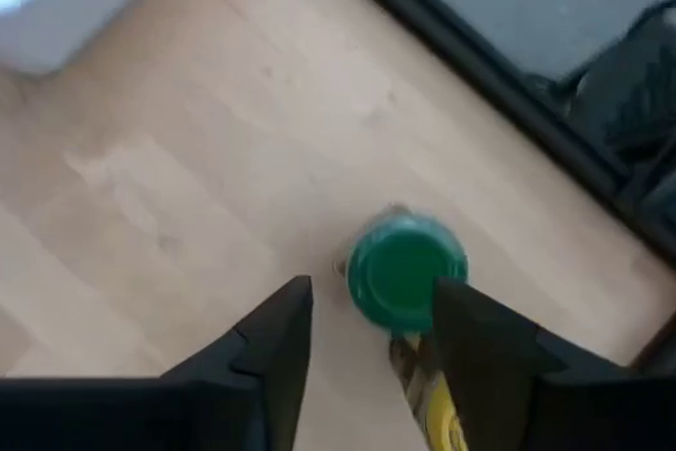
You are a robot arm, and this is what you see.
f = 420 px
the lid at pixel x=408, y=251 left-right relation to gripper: Right.
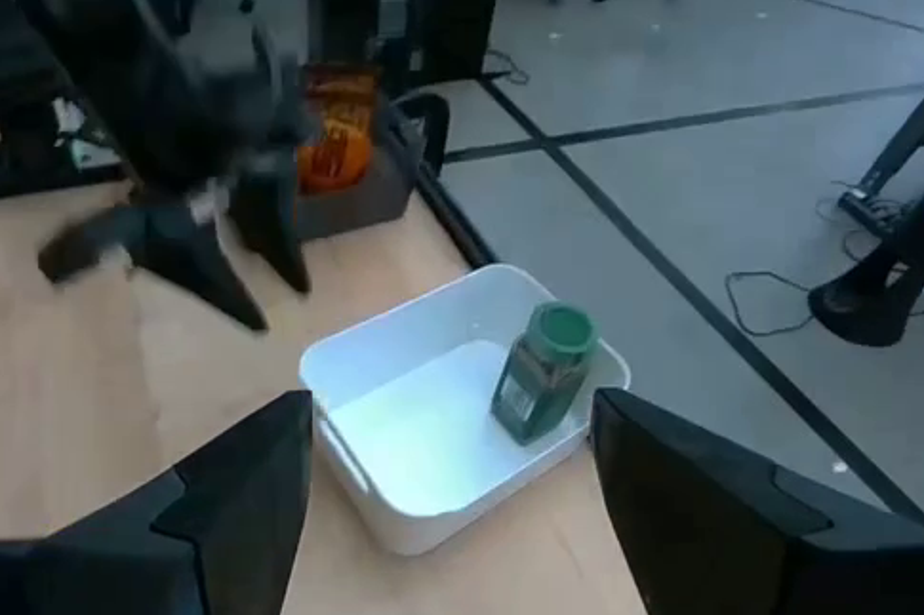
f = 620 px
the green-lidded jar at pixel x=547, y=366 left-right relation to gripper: Right.
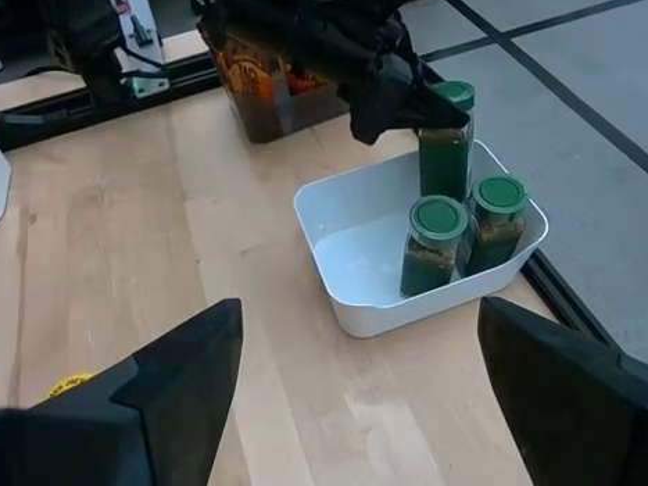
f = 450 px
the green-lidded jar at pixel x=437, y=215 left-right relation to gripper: Right.
